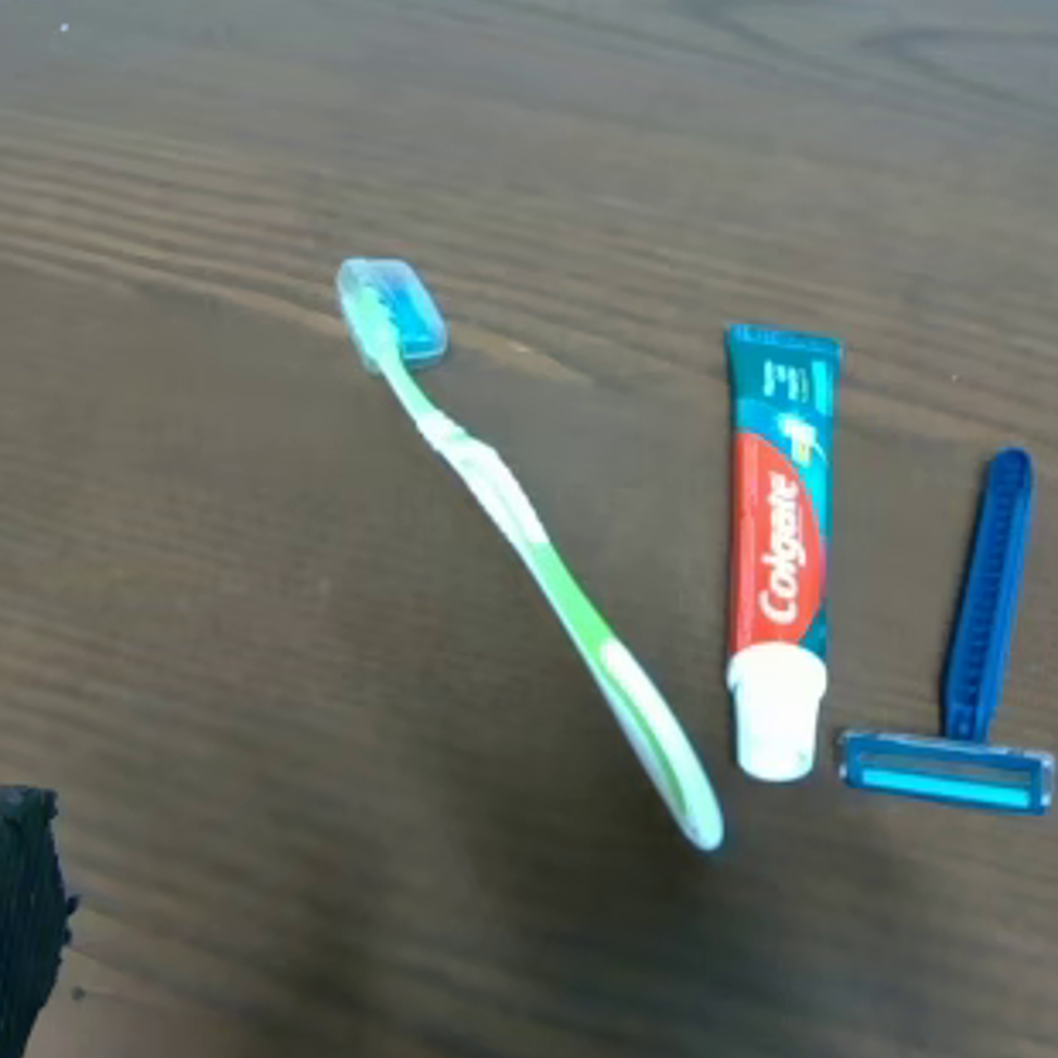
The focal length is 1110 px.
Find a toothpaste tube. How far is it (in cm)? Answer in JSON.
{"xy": [783, 363], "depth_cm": 32.2}
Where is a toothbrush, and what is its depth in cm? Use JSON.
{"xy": [390, 308], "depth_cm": 31.8}
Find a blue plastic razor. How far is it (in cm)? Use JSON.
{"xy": [950, 769], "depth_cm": 24.2}
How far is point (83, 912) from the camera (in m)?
0.21
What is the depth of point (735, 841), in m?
0.23
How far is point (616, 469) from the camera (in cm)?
30.1
